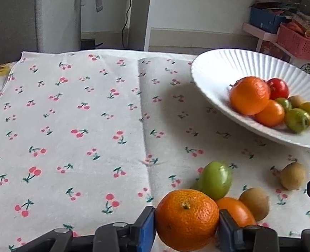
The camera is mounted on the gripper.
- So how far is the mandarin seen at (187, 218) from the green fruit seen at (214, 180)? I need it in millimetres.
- approx 80 mm
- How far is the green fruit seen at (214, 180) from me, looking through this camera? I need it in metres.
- Looks like 0.201 m.
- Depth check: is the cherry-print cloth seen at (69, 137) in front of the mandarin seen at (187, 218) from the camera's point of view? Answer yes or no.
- no
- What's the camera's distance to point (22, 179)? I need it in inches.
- Roughly 8.1 in from the viewpoint.
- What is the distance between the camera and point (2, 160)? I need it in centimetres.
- 22.0 cm from the camera.
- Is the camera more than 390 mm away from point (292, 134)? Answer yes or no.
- no
